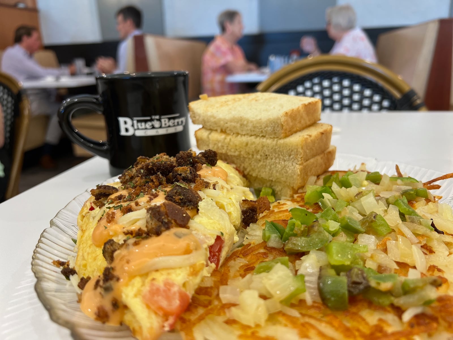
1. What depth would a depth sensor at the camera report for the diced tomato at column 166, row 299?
21.7 cm
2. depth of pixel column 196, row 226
24.1 cm
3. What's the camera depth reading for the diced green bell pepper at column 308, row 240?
25.7 cm
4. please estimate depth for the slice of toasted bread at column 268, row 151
35.3 cm
